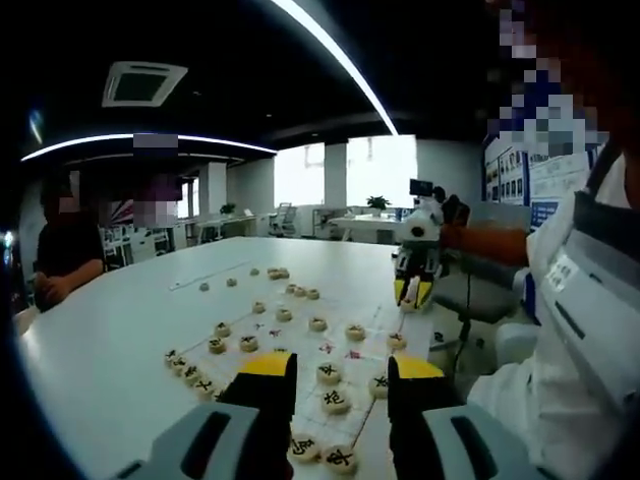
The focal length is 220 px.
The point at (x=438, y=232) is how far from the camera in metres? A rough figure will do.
0.4 meters.
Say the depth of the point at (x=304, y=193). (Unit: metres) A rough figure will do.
5.6 meters.
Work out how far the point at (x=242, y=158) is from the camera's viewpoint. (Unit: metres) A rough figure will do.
6.0 meters.
